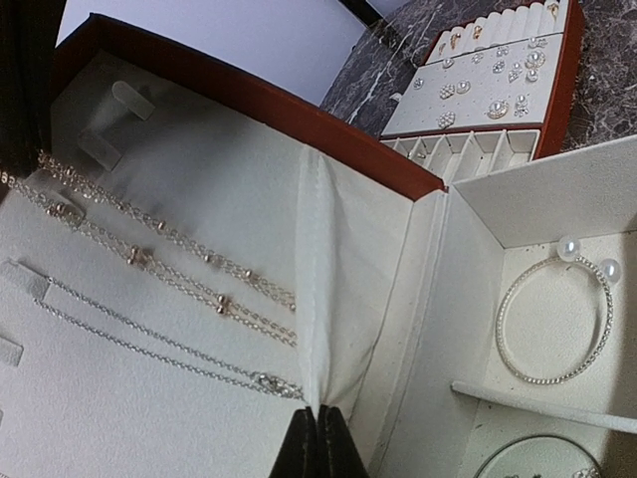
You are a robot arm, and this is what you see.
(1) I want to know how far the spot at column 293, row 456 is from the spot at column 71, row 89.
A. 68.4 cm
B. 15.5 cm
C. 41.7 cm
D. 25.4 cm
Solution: B
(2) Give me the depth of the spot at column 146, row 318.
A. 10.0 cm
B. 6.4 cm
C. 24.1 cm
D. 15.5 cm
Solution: A
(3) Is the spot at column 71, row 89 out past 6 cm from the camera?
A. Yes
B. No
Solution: A
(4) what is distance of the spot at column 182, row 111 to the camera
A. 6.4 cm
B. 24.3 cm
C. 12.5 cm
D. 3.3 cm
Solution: C
